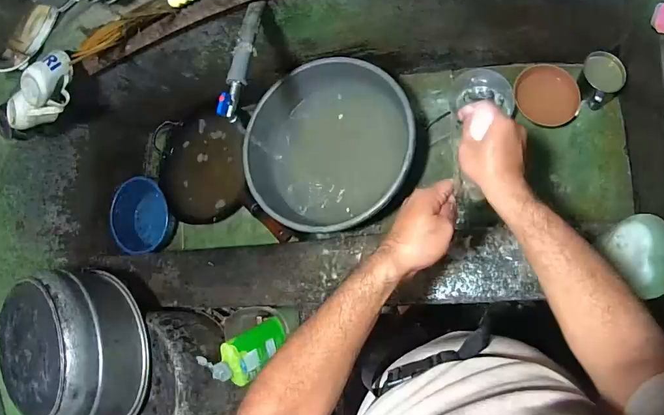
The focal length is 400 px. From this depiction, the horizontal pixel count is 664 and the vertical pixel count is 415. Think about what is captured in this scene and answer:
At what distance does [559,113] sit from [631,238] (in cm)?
32.2

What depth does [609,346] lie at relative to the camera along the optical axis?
28.7cm

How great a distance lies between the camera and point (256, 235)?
1074 mm

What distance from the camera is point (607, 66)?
0.69m

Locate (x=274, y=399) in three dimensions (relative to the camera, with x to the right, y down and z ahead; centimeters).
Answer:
(-6.1, 17.9, 34.7)

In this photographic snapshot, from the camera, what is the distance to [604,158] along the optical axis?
2.539 ft

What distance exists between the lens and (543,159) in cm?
82.9

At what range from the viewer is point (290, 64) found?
2.908ft

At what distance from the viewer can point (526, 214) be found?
38.9cm

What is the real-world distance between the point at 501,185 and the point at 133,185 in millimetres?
1150

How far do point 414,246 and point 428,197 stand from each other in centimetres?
6.0

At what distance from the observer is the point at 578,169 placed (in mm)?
796

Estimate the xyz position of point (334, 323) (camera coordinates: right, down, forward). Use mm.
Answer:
(1, 116, 393)

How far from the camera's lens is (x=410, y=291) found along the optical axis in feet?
2.28

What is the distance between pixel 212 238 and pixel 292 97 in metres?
0.46

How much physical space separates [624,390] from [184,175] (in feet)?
3.69

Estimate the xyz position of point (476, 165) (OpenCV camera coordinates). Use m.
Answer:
(0.158, -0.049, 0.423)

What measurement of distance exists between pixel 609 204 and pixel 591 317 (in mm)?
606
